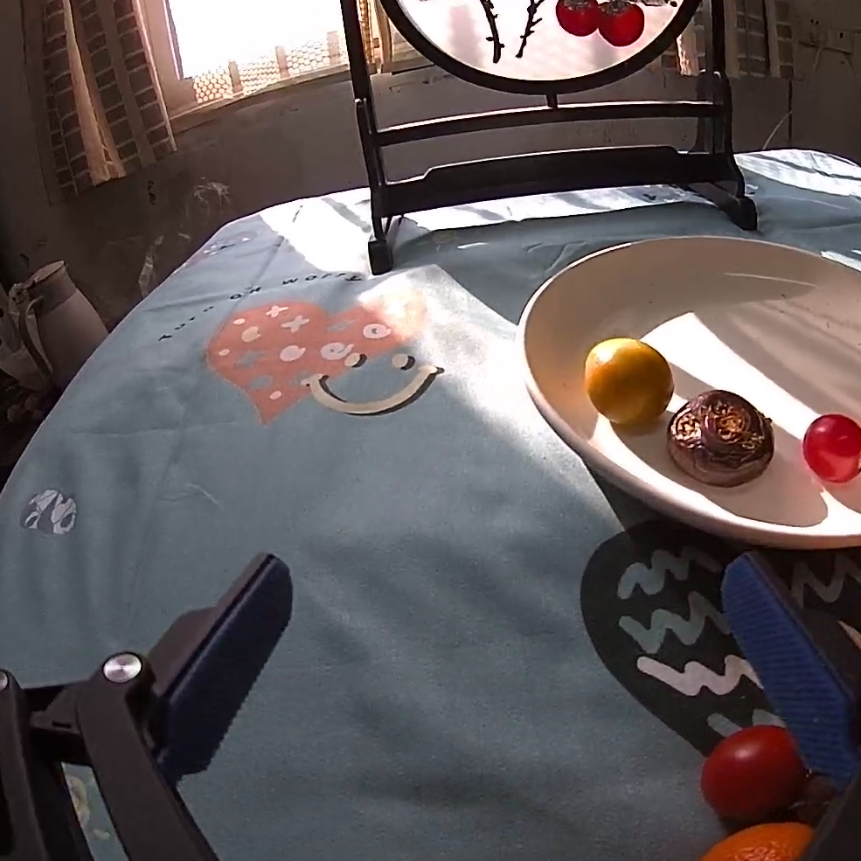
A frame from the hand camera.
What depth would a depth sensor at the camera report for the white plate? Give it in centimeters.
Roughly 30.0 centimeters.
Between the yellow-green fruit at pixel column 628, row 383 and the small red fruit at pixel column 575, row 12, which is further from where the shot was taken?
The farther one is the small red fruit.
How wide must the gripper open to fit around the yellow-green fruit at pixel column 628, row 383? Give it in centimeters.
3.9 centimeters
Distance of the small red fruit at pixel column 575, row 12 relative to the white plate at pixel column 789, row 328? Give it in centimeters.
~33.4 centimeters
